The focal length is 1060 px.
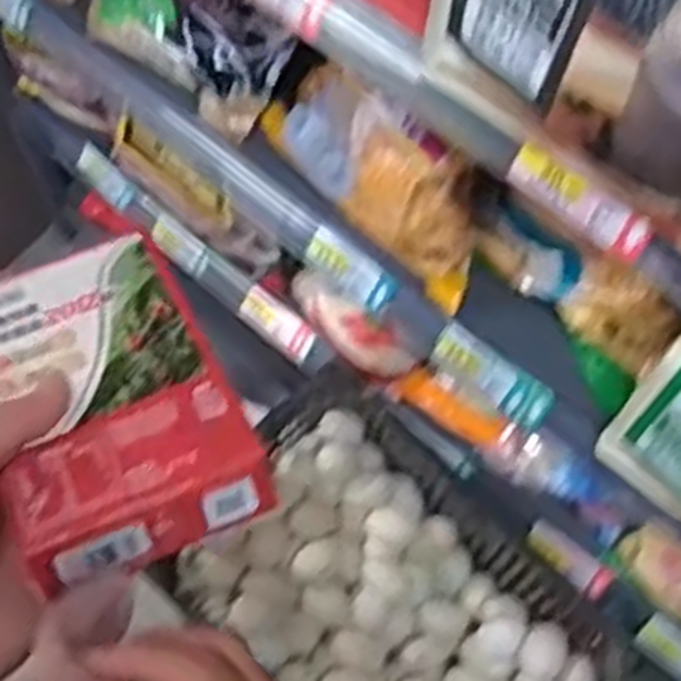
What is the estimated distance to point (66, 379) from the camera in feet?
1.41

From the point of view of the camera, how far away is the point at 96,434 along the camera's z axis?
1.360ft

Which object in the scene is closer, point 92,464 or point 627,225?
point 92,464

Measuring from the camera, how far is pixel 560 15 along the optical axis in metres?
0.56

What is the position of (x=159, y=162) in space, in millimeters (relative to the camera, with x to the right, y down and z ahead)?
(-195, -192, 1136)

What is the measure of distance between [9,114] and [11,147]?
2.08 inches

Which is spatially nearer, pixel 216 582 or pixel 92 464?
pixel 92 464

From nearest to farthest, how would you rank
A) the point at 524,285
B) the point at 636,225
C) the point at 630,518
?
the point at 636,225 → the point at 524,285 → the point at 630,518

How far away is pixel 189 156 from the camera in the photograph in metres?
1.10

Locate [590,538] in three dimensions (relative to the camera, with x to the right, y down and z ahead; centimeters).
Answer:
(26.0, 20.7, 113.7)

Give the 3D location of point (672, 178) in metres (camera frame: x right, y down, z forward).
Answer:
(0.177, -0.086, 0.586)

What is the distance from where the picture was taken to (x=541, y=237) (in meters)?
0.90

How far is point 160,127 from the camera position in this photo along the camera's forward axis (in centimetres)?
110.6

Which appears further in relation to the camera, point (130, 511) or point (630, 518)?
point (630, 518)

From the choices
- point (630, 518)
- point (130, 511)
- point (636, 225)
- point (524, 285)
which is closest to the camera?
point (130, 511)

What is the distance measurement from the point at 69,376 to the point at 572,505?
81.9 cm

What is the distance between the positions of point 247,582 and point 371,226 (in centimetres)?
42.6

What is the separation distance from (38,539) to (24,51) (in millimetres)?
981

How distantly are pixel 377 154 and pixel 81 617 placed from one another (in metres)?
0.61

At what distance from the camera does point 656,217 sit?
2.069ft

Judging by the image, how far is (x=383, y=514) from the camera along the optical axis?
1.18 m

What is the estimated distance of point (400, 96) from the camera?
2.910 feet

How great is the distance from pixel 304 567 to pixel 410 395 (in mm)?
221
